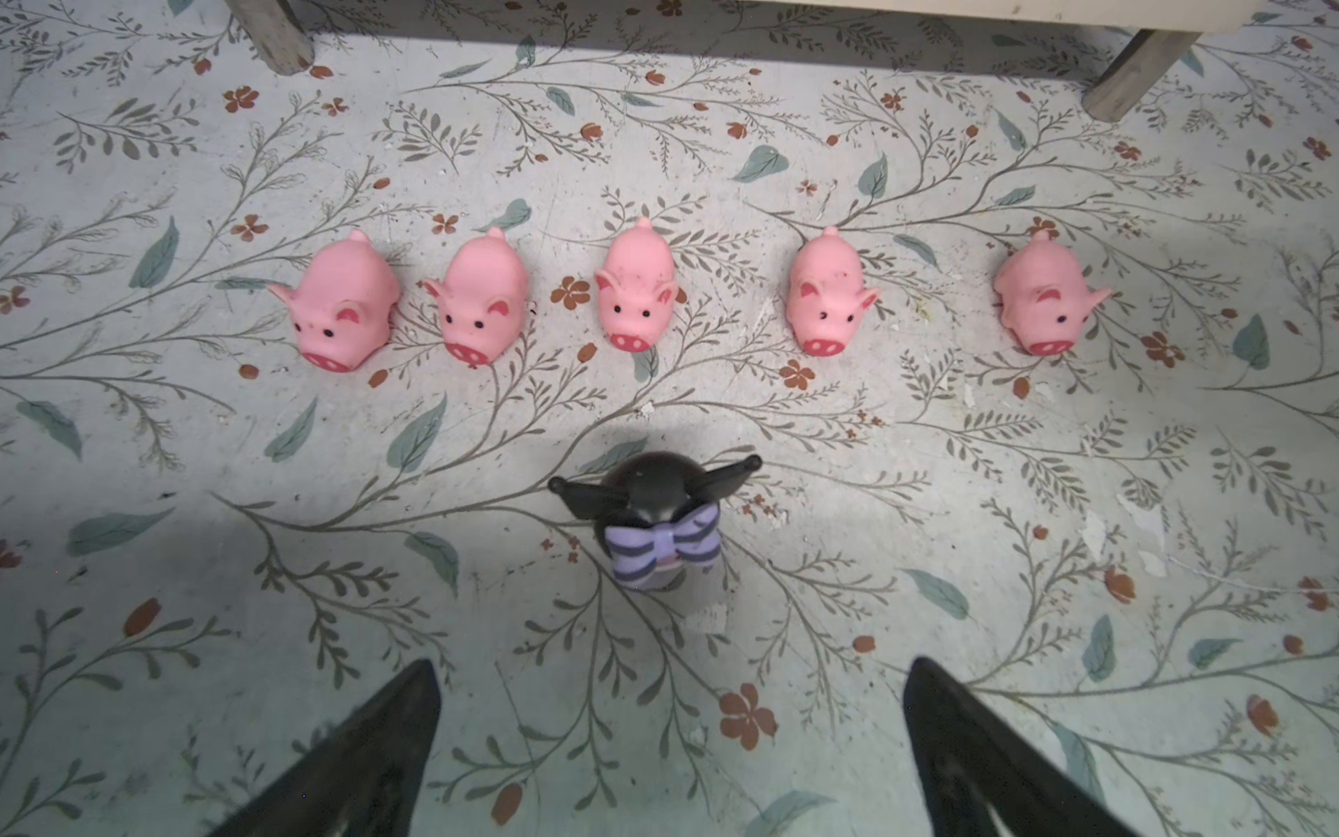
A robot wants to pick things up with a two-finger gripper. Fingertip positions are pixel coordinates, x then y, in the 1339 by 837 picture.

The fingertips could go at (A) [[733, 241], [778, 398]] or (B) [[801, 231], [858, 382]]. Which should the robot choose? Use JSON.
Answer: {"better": "B", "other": "misses"}

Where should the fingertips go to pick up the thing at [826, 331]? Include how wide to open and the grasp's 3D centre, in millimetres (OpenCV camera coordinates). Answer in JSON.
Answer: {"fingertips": [[743, 314], [895, 303]], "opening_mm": 70, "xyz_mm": [66, -45, 207]}

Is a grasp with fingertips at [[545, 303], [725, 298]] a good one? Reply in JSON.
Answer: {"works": true}

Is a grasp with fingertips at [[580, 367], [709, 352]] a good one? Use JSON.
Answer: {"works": false, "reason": "slips"}

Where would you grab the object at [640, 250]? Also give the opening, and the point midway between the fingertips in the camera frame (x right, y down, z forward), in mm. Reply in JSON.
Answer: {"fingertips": [[574, 294], [697, 295]], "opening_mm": 53, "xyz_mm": [-15, -50, 203]}

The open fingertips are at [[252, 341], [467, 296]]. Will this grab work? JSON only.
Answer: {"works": false, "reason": "blocked"}

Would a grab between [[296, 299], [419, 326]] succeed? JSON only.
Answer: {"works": true}

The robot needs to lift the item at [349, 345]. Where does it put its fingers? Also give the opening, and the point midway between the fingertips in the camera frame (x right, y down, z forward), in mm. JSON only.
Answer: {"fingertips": [[294, 416], [411, 225]], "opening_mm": 89, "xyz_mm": [-126, -40, 190]}

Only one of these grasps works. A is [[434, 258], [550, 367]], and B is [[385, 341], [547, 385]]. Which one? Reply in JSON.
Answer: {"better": "A", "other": "slips"}

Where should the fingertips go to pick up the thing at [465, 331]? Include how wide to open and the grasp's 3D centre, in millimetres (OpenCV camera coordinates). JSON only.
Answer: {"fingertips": [[432, 384], [542, 241]], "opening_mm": 76, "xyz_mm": [-75, -43, 195]}

